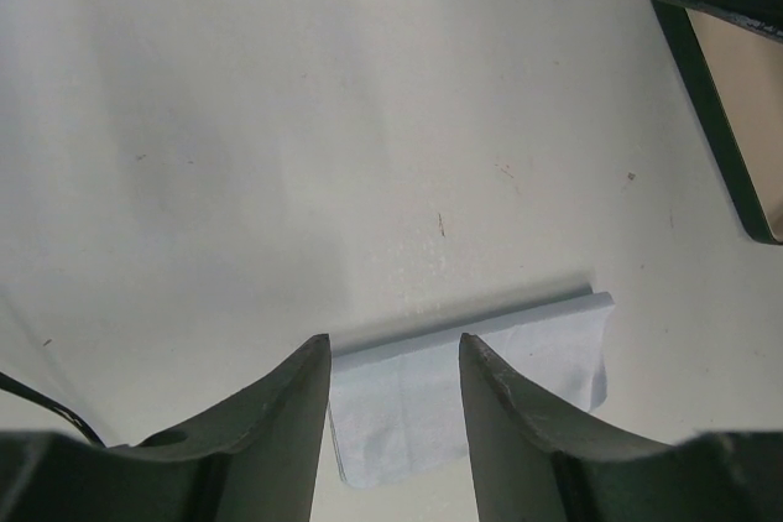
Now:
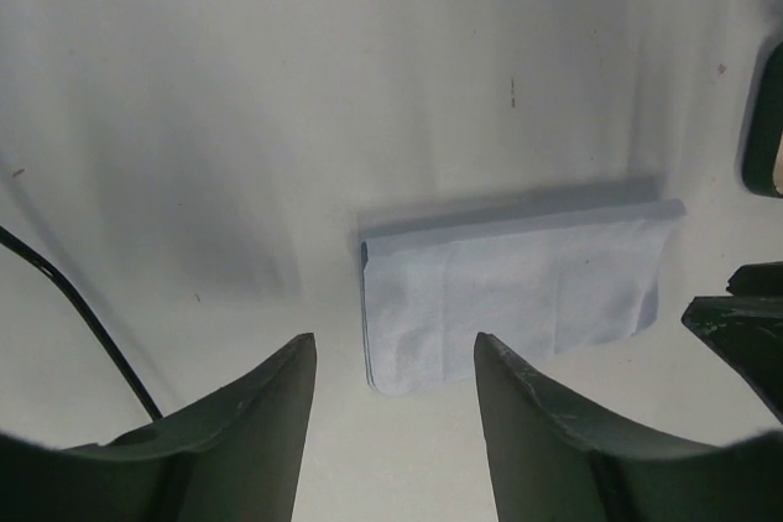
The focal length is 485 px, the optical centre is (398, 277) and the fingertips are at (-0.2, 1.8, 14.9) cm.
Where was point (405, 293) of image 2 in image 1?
[365, 400]
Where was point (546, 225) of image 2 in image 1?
[488, 328]
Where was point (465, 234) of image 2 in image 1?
[416, 345]
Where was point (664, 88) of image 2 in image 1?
[579, 200]
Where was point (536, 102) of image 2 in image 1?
[463, 229]
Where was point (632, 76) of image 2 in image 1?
[547, 195]
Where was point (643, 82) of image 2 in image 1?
[558, 199]
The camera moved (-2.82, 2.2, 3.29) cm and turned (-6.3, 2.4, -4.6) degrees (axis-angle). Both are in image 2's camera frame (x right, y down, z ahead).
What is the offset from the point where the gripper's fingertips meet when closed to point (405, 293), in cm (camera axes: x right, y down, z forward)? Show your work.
Same point in image 1: (365, 400)
Lens distortion: small
With the camera's turn undone = (365, 400) rotated by (6.3, -2.4, 4.6) degrees = (338, 341)
Shift in x = 338 − 405 = -67 px
Pixels from centre = 338 − 398 = -60 px
Depth = (focal length × move right − pixels from centre × move ahead) / shift = (485 × (-2.82) − (-60) × 3.29) / (-67) = (-1367.7 − (-197.4)) / (-67) = -1170.3 / (-67) = 17.5 cm
Right of the camera = (x − centre x) × depth / focal length = (405 − 398) × 17.5 / 485 = 0.3 cm
Down from the camera = (y − centre y) × depth / focal length = (293 − 277) × 17.5 / 485 = 0.6 cm
Offset = (right, down, depth) − fingertips = (0.3, 0.6, 17.5) − (-0.2, 1.8, 14.9) = (0.5, -1.2, 2.6) cm
Between the fingers? no
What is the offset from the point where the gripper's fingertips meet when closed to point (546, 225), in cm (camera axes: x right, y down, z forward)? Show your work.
Same point in image 1: (488, 328)
Lens distortion: small
With the camera's turn undone = (488, 328) rotated by (6.3, -2.4, 4.6) degrees = (464, 281)
Shift in x = 464 − 546 = -82 px
Pixels from centre = 464 − 398 = 66 px
Depth = (focal length × move right − pixels from centre × move ahead) / shift = (485 × (-2.82) − 66 × 3.29) / (-82) = (-1367.7 − 217.14) / (-82) = -1584.84 / (-82) = 19.3 cm
Right of the camera = (x − centre x) × depth / focal length = (546 − 398) × 19.3 / 485 = 5.9 cm
Down from the camera = (y − centre y) × depth / focal length = (225 − 277) × 19.3 / 485 = -2.1 cm
Offset = (right, down, depth) − fingertips = (5.9, -2.1, 19.3) − (-0.2, 1.8, 14.9) = (6.1, -3.9, 4.4) cm
Between the fingers? no
